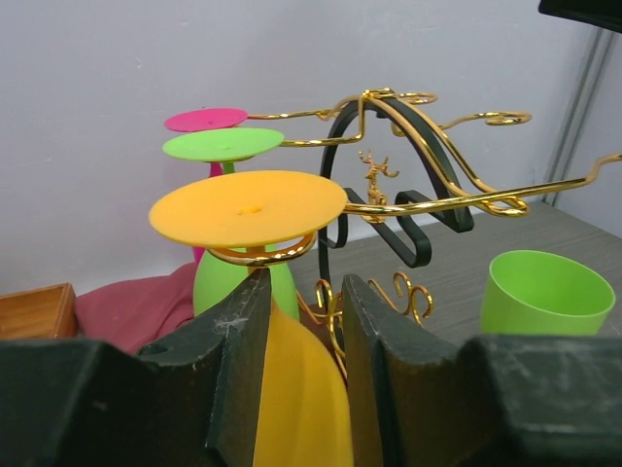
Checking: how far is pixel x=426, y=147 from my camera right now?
0.203 m
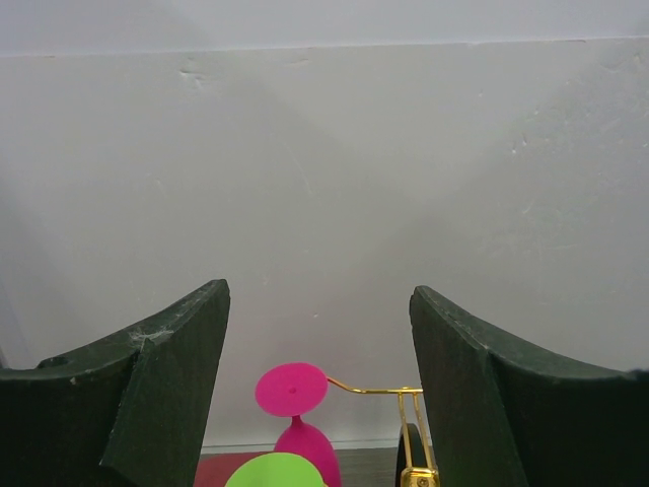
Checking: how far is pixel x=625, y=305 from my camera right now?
0.563 m
